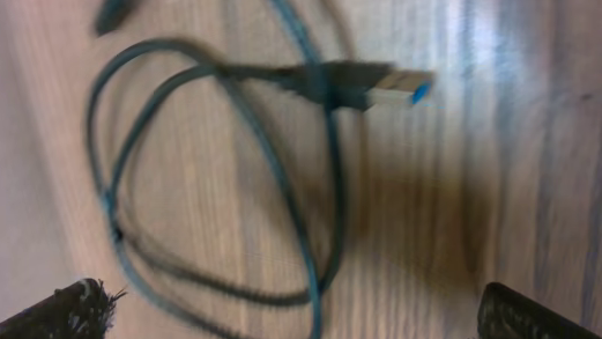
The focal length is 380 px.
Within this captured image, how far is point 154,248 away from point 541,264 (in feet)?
0.599

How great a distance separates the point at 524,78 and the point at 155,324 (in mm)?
235

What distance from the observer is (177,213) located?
190 millimetres

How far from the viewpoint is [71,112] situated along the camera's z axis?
21.4cm

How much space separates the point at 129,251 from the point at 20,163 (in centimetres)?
9.7

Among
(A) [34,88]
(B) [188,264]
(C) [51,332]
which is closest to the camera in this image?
(C) [51,332]

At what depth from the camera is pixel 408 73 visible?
0.113 meters

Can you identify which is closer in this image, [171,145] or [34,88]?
[171,145]

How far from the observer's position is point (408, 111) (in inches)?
4.58

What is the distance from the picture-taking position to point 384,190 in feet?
0.419

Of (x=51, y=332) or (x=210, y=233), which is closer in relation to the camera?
(x=51, y=332)

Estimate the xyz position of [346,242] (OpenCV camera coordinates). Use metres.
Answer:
(0.017, 0.027, 0.142)

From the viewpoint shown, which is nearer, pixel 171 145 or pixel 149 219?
pixel 171 145

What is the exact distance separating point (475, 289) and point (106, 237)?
210mm

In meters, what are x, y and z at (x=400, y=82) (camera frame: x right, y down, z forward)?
(0.031, -0.027, 0.115)

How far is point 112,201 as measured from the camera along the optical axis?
0.218 meters

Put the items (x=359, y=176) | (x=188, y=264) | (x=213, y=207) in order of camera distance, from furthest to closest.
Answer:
(x=188, y=264) → (x=213, y=207) → (x=359, y=176)

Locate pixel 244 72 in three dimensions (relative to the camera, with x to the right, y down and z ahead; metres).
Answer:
(-0.022, -0.037, 0.143)

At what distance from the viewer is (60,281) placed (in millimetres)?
269

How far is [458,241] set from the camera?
0.120 metres

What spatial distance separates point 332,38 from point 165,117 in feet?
0.300

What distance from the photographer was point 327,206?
142 millimetres
